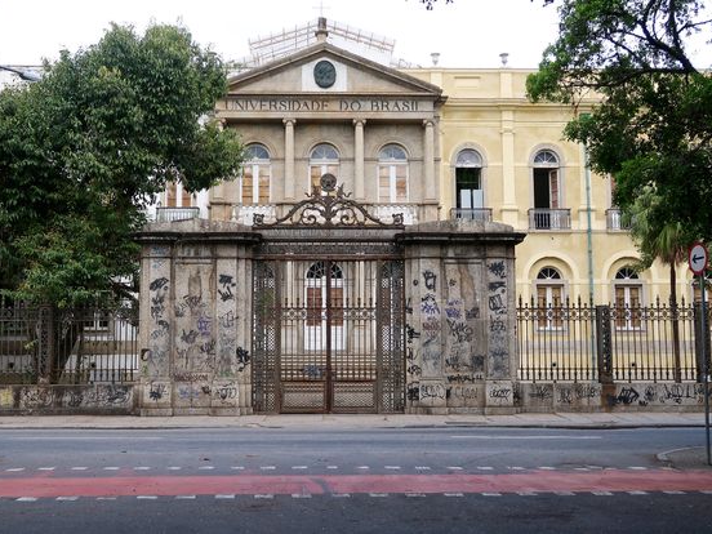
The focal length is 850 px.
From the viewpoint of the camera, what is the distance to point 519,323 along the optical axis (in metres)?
20.0

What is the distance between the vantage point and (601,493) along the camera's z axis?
9.07 metres

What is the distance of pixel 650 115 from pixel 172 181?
13.4 m

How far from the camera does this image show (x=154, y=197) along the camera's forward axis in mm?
22664

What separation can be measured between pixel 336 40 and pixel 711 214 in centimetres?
2804

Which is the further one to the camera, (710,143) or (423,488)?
(710,143)

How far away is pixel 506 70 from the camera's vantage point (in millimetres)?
35024

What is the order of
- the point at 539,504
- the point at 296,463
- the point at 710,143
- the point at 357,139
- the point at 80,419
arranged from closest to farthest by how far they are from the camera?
the point at 539,504 → the point at 296,463 → the point at 710,143 → the point at 80,419 → the point at 357,139

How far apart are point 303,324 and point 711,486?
10.0m

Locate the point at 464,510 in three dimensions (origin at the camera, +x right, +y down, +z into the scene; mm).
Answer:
(1029, 2296, 8065)

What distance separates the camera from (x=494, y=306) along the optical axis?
718 inches

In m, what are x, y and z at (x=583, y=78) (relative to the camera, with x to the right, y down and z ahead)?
(3.75, -3.11, 14.12)

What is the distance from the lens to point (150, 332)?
17.9 metres

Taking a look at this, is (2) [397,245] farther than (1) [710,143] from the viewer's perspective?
Yes

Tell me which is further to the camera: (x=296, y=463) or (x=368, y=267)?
(x=368, y=267)

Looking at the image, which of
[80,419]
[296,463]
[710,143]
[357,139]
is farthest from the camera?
[357,139]

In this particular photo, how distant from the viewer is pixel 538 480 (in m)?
9.82

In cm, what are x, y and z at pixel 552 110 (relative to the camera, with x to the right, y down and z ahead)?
(809, -645, 3522)

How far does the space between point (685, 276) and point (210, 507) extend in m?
30.4

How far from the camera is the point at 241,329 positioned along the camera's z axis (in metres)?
17.9

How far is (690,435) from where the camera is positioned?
595 inches

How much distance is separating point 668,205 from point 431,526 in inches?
297

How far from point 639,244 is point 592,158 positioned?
16.0 metres
